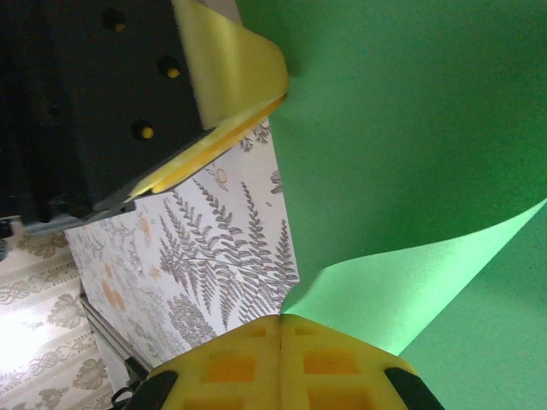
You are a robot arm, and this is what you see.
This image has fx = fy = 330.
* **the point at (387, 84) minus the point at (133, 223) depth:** -18 centimetres
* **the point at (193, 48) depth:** 8 centimetres
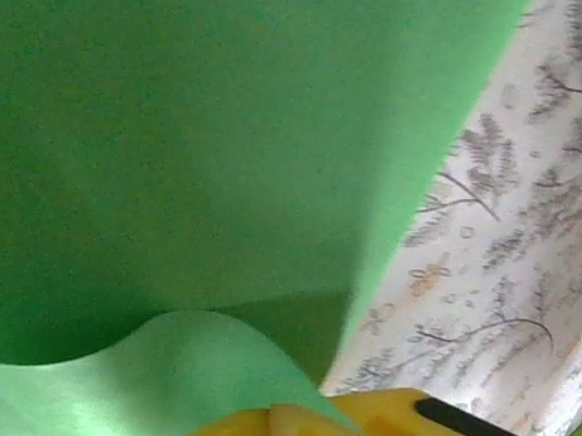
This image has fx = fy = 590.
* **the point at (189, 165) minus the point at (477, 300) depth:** -10 centimetres
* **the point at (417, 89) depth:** 11 centimetres
